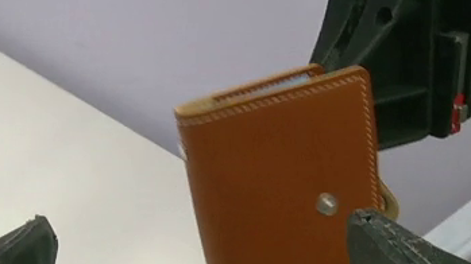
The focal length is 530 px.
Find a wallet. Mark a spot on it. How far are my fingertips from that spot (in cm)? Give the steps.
Where the fingertips would meet: at (200, 222), depth: about 14.9 cm
Wallet: at (278, 148), depth: about 20.1 cm
Ahead = object depth - fingertip depth = 20.1 - 14.9 = 5.2 cm
Right of the fingertips: about 2.7 cm
Down from the fingertips: about -2.1 cm
Straight-line distance = sqrt(ahead^2 + right^2 + down^2) = sqrt(5.2^2 + 2.7^2 + (-2.1)^2) = 6.2 cm
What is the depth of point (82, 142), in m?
0.782
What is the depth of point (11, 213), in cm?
60.9
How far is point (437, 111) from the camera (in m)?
0.246
